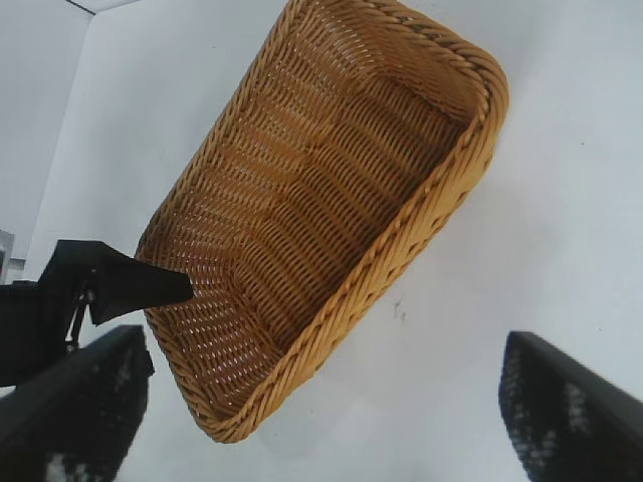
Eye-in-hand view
Q: What's the distance from my viewpoint to pixel (110, 212)? Give it in inches. Digits only.
A: 23.5
Q: Range to pixel (482, 290)? Give it in inches. Digits only.
A: 12.8
Q: Work out how far pixel (39, 154) is from the camera's viewpoint. Give it in inches. Digits only.
A: 27.6
